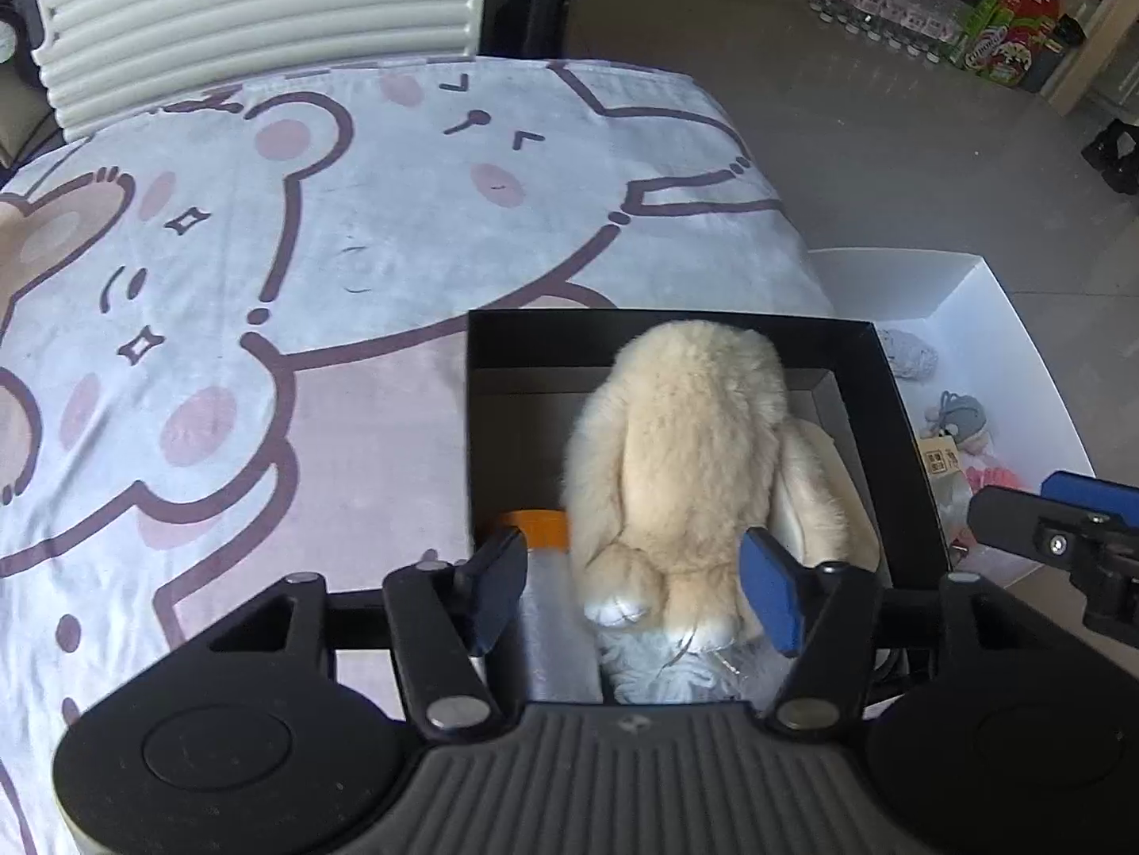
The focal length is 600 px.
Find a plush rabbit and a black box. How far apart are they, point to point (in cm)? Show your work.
Plush rabbit: pixel (683, 451), depth ≈ 22.3 cm
Black box: pixel (529, 340), depth ≈ 25.9 cm
Gap across the image ≈ 7.9 cm
Depth gap = 25.9 − 22.3 = 3.6 cm
Straight-line distance = √(gap across the image² + depth gap²) = √(7.9² + 3.6²) = 8.7 cm
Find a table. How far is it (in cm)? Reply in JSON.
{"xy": [318, 268], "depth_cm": 30.9}
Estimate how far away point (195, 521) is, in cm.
22.9
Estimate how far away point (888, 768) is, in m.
0.049
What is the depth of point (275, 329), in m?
0.286
